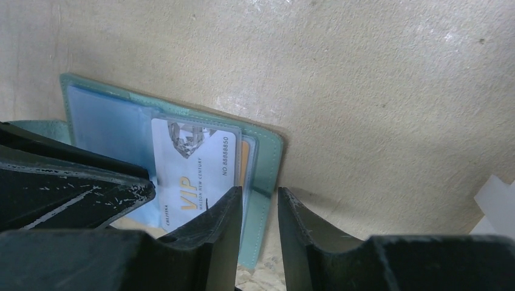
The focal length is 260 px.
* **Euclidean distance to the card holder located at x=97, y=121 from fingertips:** 12.0 centimetres.
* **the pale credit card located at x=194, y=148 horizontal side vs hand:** Left.
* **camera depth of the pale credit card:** 15.8 centimetres.
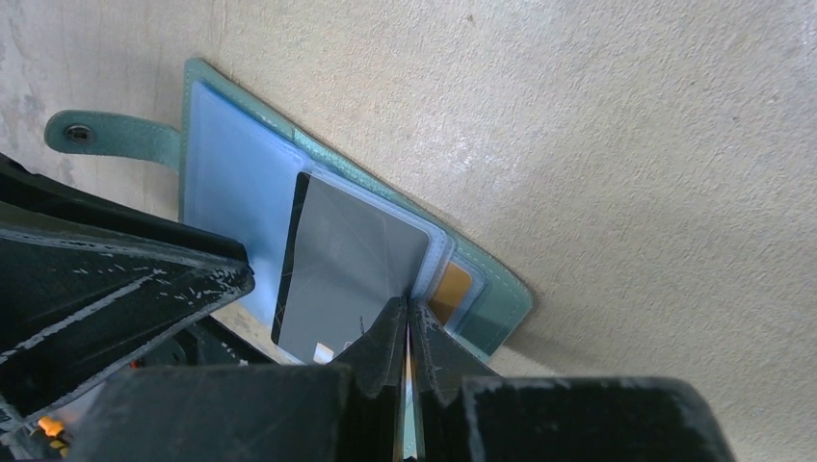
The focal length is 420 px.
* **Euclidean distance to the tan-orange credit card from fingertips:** 2.0 centimetres.
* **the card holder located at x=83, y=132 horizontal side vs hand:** Left.
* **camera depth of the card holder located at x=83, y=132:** 17.7 centimetres.
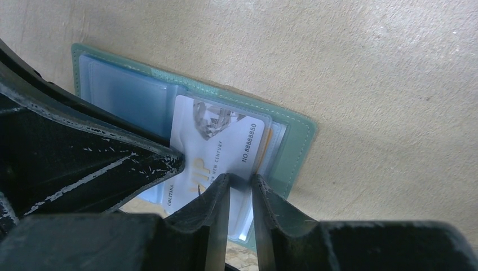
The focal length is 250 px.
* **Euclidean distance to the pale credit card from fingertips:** 3.2 centimetres.
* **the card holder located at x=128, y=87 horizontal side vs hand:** Left.
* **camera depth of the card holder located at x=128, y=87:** 15.3 centimetres.
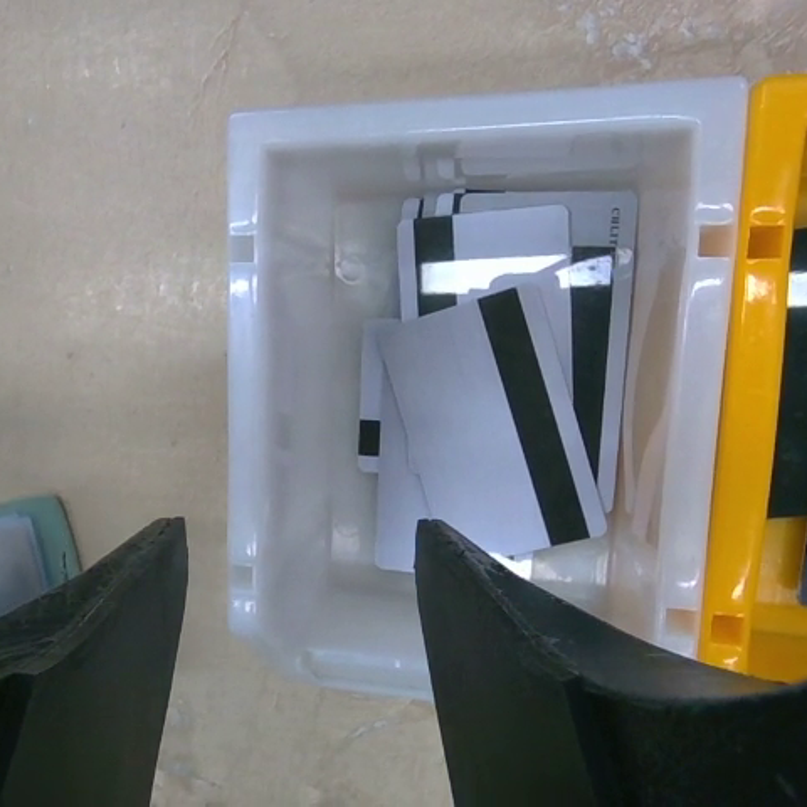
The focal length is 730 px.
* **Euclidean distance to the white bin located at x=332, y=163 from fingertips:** 10.3 centimetres.
